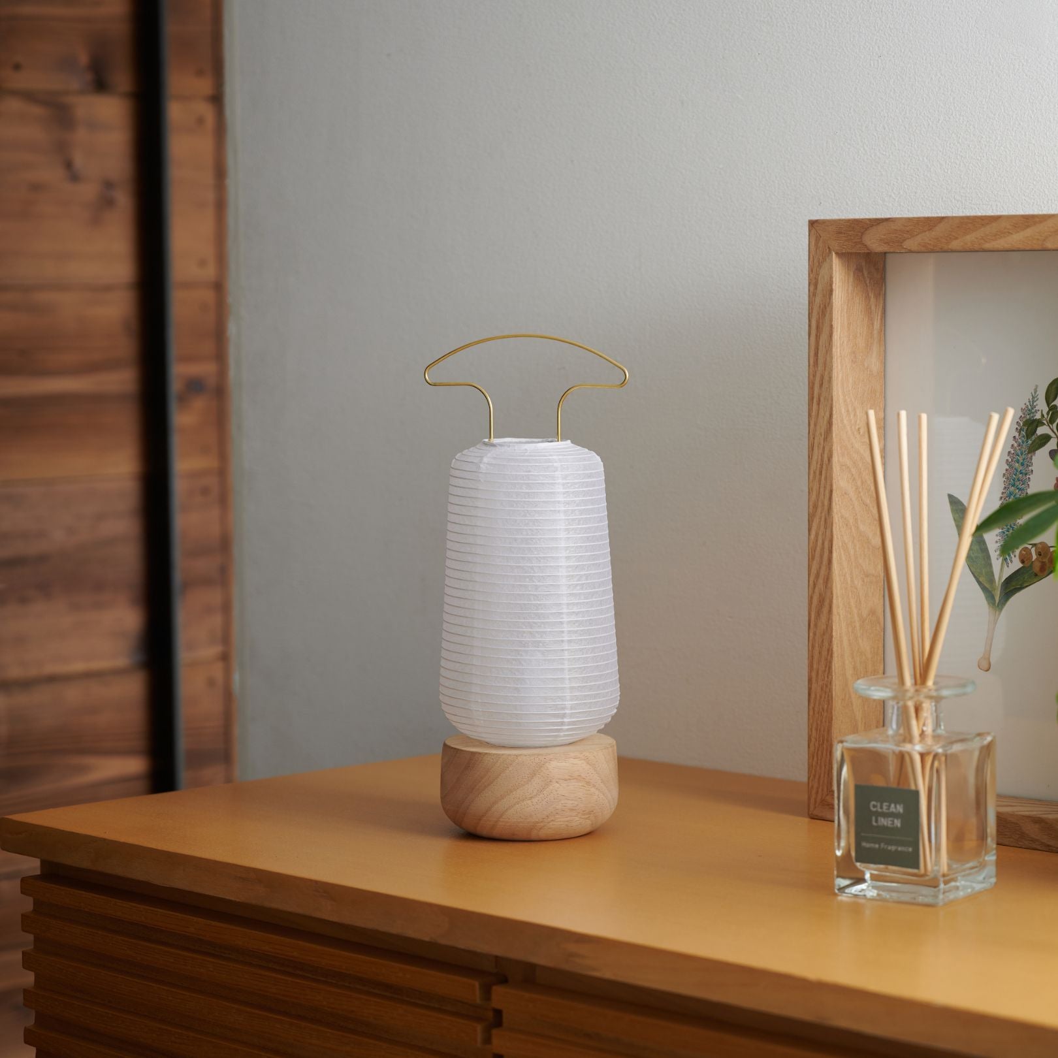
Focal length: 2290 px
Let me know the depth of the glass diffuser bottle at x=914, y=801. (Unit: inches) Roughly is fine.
45
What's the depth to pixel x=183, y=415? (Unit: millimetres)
1740
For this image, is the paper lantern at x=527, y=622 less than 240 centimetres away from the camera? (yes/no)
Yes
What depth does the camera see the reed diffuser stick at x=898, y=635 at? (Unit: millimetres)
1166
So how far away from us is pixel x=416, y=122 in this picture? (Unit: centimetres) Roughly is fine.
163
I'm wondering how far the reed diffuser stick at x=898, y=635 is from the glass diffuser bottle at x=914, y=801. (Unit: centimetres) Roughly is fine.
9
